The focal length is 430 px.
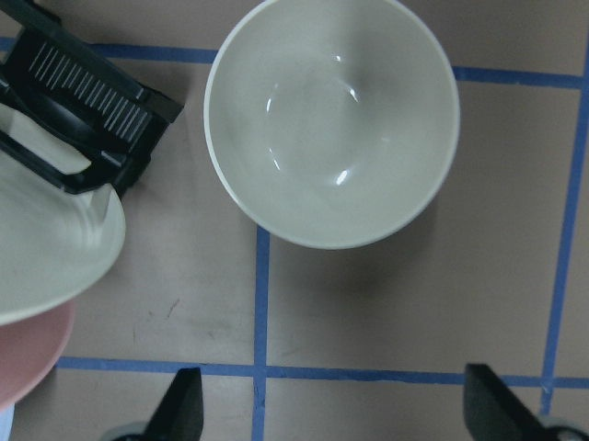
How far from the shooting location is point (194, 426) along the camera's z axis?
0.444 feet

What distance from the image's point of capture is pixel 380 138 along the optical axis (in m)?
0.327

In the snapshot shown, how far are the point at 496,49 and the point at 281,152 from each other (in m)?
0.182

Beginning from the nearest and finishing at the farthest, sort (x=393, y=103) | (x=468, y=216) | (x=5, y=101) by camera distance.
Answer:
(x=5, y=101) → (x=393, y=103) → (x=468, y=216)

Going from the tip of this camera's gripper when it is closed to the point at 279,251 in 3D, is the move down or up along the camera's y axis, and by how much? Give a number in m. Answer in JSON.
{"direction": "up", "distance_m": 0.034}

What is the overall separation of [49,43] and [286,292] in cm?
24.4

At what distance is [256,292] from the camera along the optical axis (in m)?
0.353

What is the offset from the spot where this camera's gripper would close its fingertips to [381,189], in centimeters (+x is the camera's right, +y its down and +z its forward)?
(4.9, -8.1, 15.2)

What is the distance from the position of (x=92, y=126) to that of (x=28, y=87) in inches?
1.81

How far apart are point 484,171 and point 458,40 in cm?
10.2

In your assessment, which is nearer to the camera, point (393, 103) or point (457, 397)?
point (393, 103)

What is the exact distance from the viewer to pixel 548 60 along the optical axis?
1.070ft

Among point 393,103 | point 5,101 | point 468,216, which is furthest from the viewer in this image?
point 468,216

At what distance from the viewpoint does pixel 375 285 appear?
0.355 meters

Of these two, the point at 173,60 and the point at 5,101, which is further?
the point at 173,60

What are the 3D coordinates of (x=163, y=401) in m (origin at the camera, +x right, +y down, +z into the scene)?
(-0.039, 0.052, 0.123)

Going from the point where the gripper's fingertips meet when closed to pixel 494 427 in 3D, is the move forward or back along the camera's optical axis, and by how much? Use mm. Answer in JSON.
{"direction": "back", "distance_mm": 38}

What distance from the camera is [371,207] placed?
307 millimetres

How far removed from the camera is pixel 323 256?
0.350 m

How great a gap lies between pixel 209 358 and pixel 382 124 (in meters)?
0.238

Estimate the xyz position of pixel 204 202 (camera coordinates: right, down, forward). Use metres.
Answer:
(-0.073, -0.016, 0.340)

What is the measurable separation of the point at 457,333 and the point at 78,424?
1.099 ft

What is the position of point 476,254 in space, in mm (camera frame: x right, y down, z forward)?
(148, 27, 353)

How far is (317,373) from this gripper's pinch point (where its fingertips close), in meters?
0.218

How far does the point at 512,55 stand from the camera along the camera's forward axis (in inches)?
12.79

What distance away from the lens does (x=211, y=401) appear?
0.367 m
